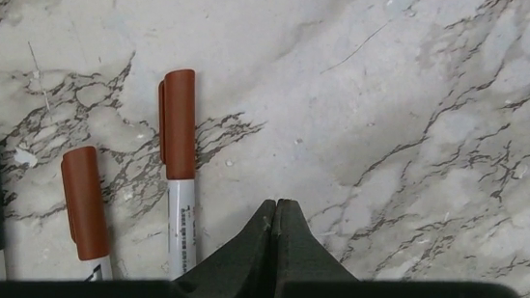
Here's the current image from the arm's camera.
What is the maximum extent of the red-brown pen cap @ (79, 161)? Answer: I make the red-brown pen cap @ (79, 161) about 4.1cm.
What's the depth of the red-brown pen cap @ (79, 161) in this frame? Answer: About 15.3cm.
